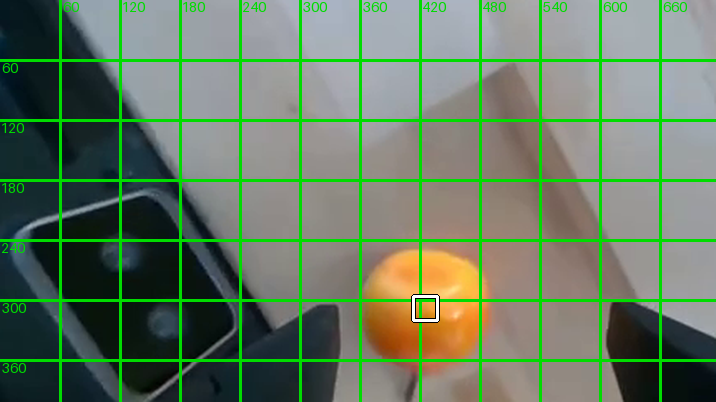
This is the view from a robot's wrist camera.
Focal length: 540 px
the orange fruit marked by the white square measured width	30 millimetres.
